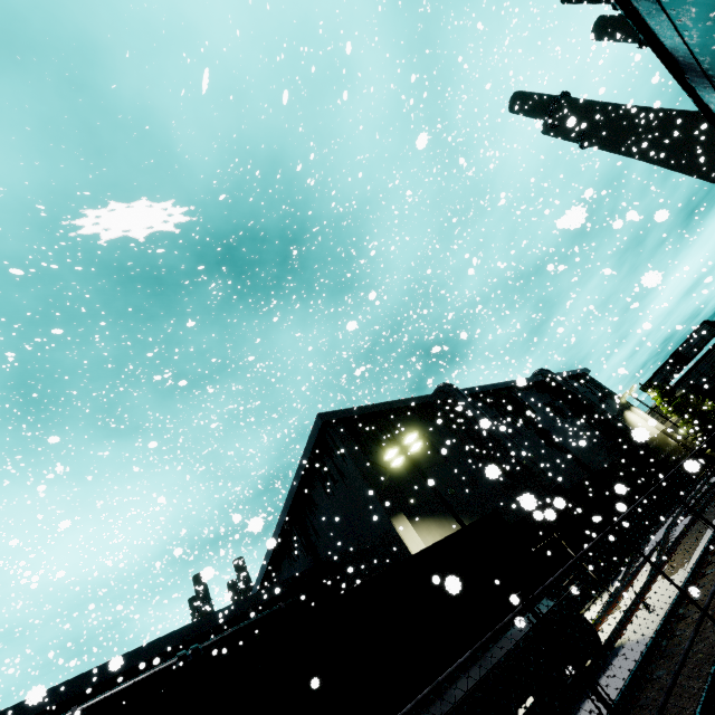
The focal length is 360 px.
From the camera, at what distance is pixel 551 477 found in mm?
23922

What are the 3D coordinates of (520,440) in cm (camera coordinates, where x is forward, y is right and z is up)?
(3002, 1365, -699)

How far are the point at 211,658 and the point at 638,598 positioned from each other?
20097 mm

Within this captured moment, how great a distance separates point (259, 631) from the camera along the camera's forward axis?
2053cm

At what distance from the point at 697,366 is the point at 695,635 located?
170 feet

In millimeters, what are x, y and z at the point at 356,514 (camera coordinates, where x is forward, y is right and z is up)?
(22078, -34, -9694)

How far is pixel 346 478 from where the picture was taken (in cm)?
2269

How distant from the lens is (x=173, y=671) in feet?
58.8

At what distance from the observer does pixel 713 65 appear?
7.41 ft

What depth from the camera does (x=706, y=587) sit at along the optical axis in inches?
321

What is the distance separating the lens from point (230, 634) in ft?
65.3

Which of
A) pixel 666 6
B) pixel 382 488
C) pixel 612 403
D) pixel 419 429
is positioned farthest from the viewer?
pixel 612 403

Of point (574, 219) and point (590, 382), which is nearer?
point (574, 219)

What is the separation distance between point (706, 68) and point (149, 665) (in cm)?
2768

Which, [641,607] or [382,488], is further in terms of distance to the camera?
[382,488]

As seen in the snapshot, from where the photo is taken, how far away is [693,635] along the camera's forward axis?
11.6 feet

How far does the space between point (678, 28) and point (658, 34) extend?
0.38ft

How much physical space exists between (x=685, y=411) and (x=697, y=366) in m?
5.56

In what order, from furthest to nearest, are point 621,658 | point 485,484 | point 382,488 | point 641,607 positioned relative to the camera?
1. point 485,484
2. point 382,488
3. point 641,607
4. point 621,658

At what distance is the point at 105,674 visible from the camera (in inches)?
690

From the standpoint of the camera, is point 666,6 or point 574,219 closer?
point 574,219

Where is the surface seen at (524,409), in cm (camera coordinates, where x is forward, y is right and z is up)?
(3319, 1550, -482)

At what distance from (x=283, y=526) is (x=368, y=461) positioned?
37.4 ft
